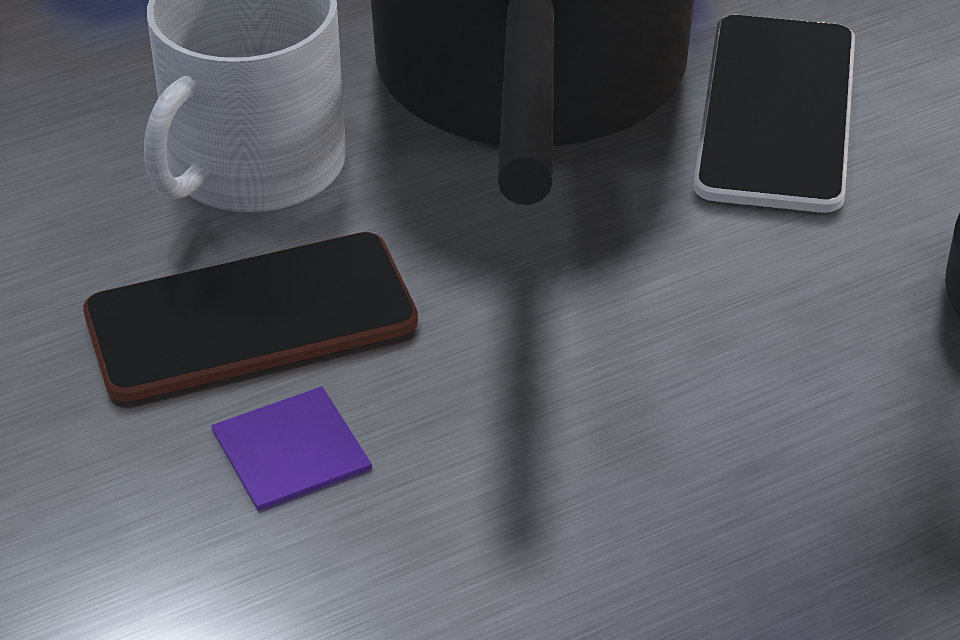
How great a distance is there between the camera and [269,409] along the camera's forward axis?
0.883m

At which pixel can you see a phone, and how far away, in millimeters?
(247, 315), 919 millimeters

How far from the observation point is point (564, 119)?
101.0 centimetres

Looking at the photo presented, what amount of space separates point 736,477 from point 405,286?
0.181m

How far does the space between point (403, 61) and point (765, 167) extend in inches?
7.38

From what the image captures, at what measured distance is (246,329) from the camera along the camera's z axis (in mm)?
913

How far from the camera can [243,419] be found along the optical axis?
0.879 metres

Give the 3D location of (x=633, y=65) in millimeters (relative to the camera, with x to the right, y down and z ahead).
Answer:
(75, -125, 1004)

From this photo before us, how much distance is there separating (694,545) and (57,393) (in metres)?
0.286

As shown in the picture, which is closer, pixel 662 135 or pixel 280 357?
pixel 280 357

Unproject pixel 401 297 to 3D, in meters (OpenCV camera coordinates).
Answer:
(-0.036, -0.010, 0.927)

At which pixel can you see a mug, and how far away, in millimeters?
(245, 104), 941 millimeters

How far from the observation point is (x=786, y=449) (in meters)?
0.869

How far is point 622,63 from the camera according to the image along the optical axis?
99.8 cm

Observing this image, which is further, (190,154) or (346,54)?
(346,54)

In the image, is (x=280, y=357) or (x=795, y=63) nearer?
(x=280, y=357)

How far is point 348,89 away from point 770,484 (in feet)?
1.096

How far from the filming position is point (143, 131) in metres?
1.031

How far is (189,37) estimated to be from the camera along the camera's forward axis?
100.1 centimetres
